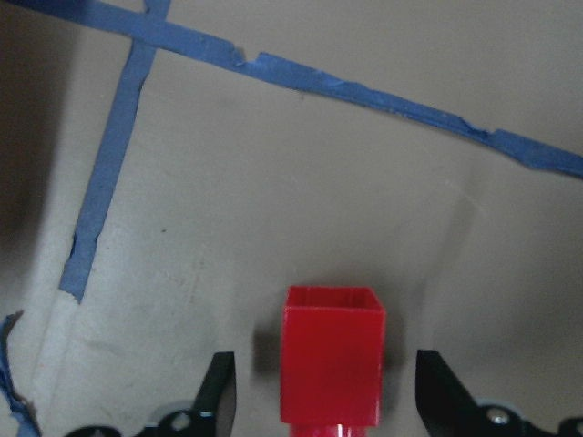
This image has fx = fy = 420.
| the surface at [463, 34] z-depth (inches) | 5.9 |
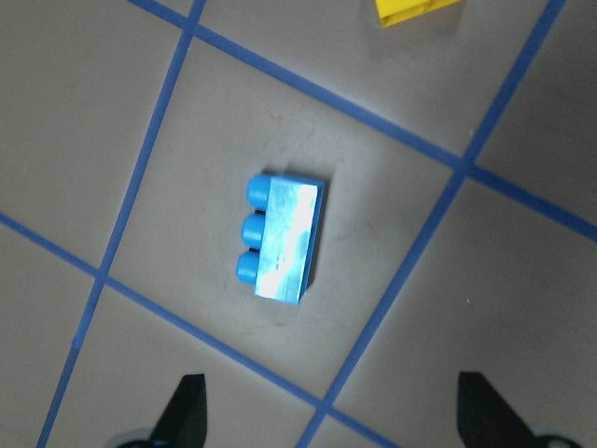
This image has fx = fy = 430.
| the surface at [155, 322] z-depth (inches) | 15.8 |
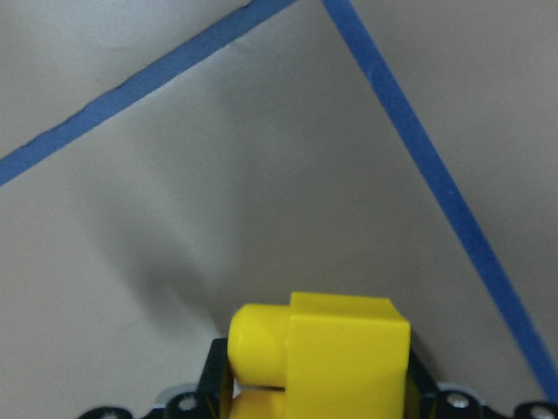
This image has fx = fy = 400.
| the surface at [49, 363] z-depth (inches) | 6.9 |
